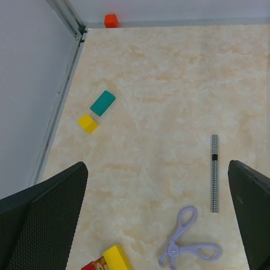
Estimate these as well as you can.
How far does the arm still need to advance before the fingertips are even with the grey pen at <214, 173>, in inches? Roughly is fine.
about 5 in
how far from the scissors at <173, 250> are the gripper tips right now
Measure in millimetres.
about 265 mm
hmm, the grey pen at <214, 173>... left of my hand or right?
right
